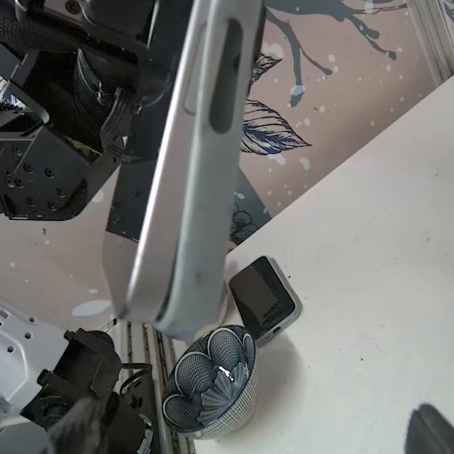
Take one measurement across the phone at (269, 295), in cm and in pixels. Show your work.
Actual span ≈ 7.6 cm
Edges: (240, 315), (288, 283)
Span in the image = √((288 - 240)² + (315 - 283)²) = 58 px
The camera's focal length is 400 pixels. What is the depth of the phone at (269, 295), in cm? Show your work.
Distance from the camera = focal length × actual span / span in the image = 400 × 7.6 / 58 = 52.4 cm
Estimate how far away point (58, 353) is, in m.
0.397
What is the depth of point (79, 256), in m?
0.709
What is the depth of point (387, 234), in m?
0.521
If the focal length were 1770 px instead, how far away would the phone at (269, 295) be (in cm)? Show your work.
Distance from the camera = focal length × actual span / span in the image = 1770 × 7.6 / 58 = 231.9 cm
